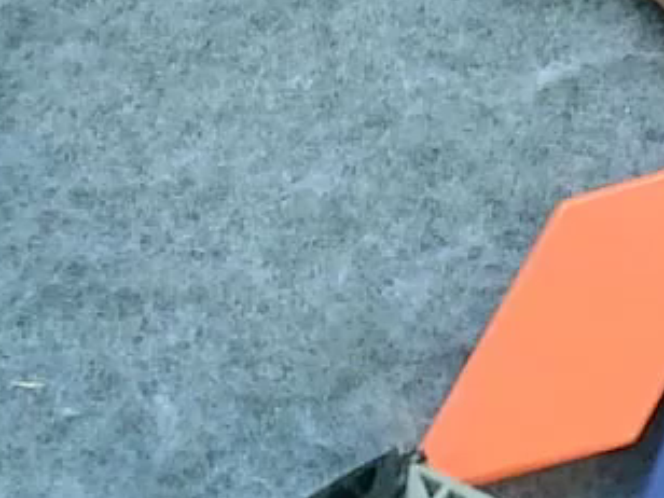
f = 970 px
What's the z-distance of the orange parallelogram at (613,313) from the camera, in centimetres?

12.7 centimetres.

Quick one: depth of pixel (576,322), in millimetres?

129 millimetres.

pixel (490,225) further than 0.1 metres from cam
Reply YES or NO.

YES.

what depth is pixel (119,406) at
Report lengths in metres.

0.158 metres.

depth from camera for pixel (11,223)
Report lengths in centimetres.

17.2 centimetres.

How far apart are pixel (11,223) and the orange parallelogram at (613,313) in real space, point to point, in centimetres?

10.2 centimetres.

